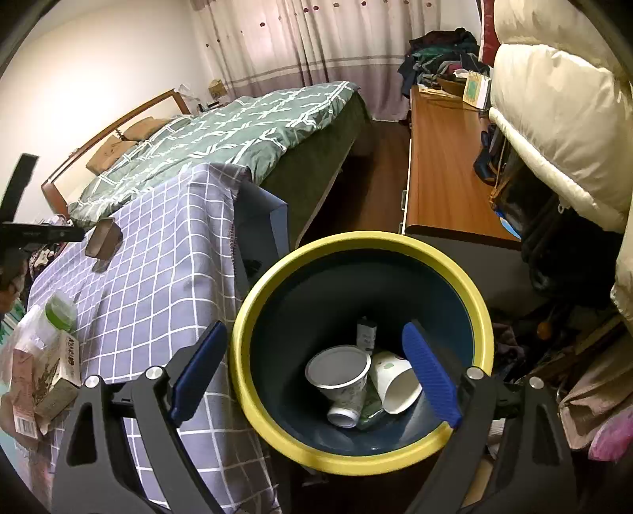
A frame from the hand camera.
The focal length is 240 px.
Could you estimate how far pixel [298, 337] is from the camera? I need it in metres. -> 0.304 metres.
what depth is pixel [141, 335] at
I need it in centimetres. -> 17.2 centimetres.
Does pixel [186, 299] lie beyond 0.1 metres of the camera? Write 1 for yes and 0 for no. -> 1
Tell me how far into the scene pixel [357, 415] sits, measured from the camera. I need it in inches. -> 12.0 inches.
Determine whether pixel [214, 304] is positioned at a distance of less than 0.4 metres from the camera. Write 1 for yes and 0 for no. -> 1
